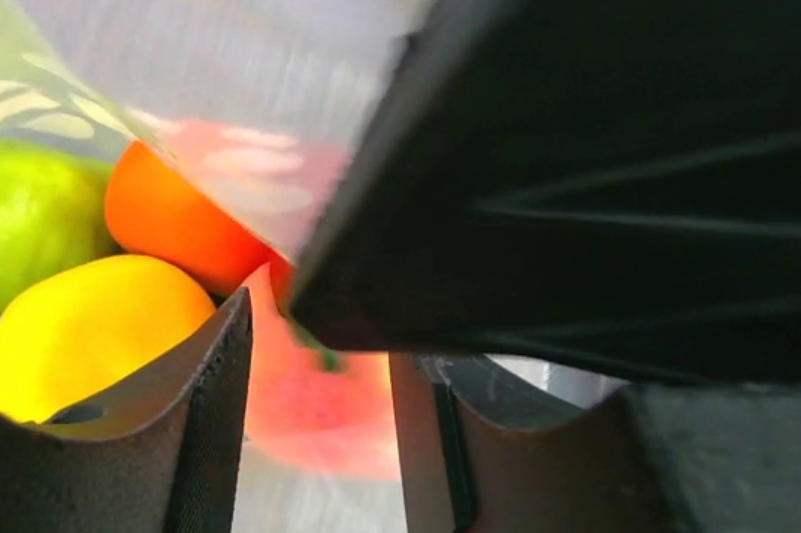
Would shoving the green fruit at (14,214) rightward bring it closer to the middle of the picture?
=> yes
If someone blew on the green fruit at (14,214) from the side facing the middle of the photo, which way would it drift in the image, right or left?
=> left
